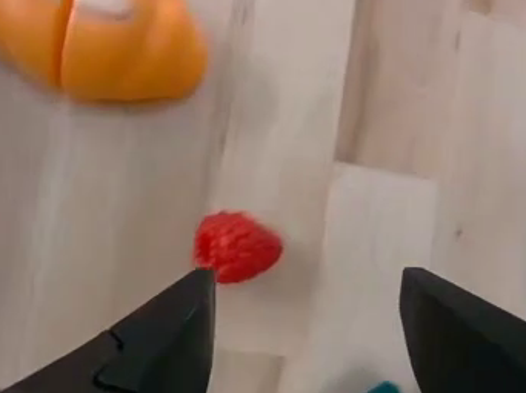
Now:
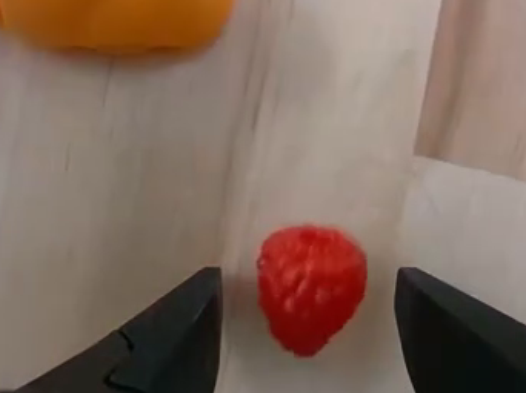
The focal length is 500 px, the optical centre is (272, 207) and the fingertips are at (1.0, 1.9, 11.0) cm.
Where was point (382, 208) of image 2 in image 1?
[312, 198]
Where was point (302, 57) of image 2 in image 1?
[254, 99]
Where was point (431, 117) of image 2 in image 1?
[345, 135]
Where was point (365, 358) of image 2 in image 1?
[300, 294]
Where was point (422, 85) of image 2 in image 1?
[336, 115]
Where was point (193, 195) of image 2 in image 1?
[182, 196]
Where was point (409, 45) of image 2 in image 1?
[326, 90]
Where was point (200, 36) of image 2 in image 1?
[185, 89]
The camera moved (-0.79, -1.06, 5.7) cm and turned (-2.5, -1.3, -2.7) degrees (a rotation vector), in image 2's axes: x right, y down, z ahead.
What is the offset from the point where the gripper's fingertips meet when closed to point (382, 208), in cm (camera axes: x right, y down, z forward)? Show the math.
Same point in image 1: (312, 198)
Lens distortion: small
Corrected for the turn = (312, 198) rotated by (2.5, 1.3, 2.7) degrees = (324, 178)
Shift in x = 324 − 382 = -58 px
Pixels from centre = 324 − 272 = 52 px
Depth = (focal length × move right − pixels from centre × move ahead) / shift = (500 × (-0.79) − 52 × 5.7) / (-58) = (-395 − 296.4) / (-58) = -691.4 / (-58) = 11.9 cm
Right of the camera = (x − centre x) × depth / focal length = (382 − 272) × 11.9 / 500 = 2.6 cm
Down from the camera = (y − centre y) × depth / focal length = (208 − 207) × 11.9 / 500 = 0.0 cm
From the fingertips = (right, down, depth) − fingertips = (2.6, 0.0, 11.9) − (1.0, 1.9, 11.0) = (1.6, -1.9, 0.9) cm
Between the fingers? no
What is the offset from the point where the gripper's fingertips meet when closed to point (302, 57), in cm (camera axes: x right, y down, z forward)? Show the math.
Same point in image 1: (254, 99)
Lens distortion: small
Corrected for the turn = (254, 99) rotated by (2.5, 1.3, 2.7) degrees = (271, 76)
Shift in x = 271 − 302 = -31 px
Pixels from centre = 271 − 272 = -1 px
Depth = (focal length × move right − pixels from centre × move ahead) / shift = (500 × (-0.79) − (-1) × 5.7) / (-31) = (-395 − (-5.7)) / (-31) = -389.3 / (-31) = 12.6 cm
Right of the camera = (x − centre x) × depth / focal length = (302 − 272) × 12.6 / 500 = 0.8 cm
Down from the camera = (y − centre y) × depth / focal length = (57 − 207) × 12.6 / 500 = -3.8 cm
From the fingertips = (right, down, depth) − fingertips = (0.8, -3.8, 12.6) − (1.0, 1.9, 11.0) = (-0.2, -5.7, 1.6) cm
Between the fingers? no
